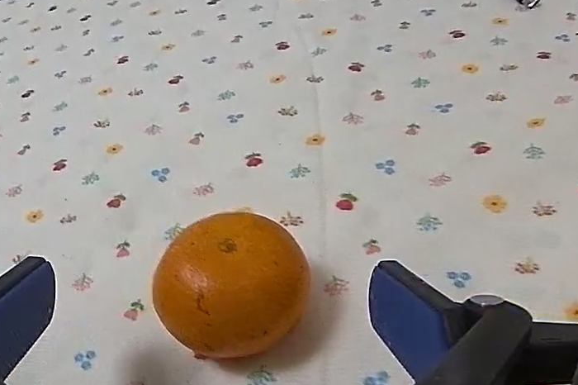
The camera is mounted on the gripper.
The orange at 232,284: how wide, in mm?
43 mm wide.

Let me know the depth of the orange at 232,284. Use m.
0.156 m from the camera.

